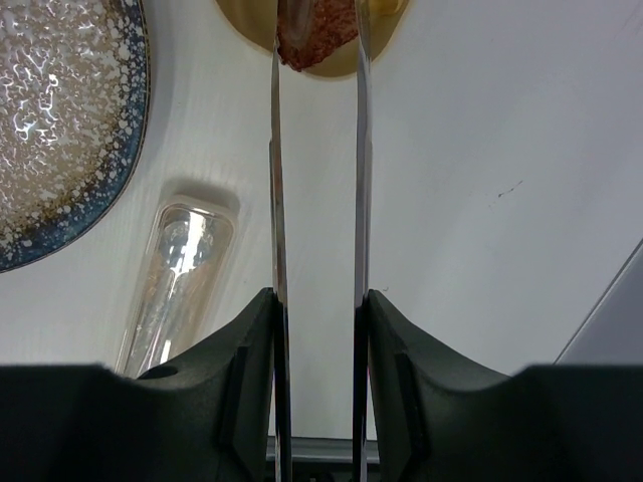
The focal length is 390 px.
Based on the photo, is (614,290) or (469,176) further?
(614,290)

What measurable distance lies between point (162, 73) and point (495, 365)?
405 mm

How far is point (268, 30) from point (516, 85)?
0.588 ft

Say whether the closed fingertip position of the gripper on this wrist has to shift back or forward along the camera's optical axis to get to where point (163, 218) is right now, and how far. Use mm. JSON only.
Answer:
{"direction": "forward", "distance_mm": 98}

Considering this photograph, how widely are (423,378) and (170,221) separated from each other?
21.6cm

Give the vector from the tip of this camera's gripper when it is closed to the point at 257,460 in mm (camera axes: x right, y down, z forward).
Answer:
(-15, 34, -52)

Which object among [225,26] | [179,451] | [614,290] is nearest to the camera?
[179,451]

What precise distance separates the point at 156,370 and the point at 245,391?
0.061ft

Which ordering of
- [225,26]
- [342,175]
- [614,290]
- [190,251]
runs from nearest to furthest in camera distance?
[225,26]
[190,251]
[342,175]
[614,290]

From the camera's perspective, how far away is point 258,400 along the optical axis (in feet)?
0.321

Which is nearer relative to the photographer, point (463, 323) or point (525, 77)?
point (525, 77)

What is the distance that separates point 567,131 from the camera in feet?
0.994

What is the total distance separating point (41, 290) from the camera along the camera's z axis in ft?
0.891

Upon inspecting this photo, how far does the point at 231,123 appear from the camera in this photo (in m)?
0.248

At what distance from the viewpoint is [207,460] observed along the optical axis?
64mm

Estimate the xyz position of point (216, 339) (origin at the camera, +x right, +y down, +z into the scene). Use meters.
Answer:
(-0.026, 0.023, 0.094)

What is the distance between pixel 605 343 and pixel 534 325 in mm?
120

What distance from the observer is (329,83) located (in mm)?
250

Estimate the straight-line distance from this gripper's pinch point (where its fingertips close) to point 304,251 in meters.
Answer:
0.155

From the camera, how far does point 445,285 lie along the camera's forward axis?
1.147 ft

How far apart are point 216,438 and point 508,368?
1.425 feet

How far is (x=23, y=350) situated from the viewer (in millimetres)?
290

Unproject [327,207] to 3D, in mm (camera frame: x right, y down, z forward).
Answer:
(1, -28, 289)

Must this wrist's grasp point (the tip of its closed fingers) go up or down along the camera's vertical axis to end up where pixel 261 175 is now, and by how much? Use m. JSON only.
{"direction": "up", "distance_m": 0.067}

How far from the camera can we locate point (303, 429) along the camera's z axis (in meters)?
0.398

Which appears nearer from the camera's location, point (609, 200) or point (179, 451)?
point (179, 451)

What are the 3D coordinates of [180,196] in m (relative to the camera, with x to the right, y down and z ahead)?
(-0.091, -0.031, 0.246)
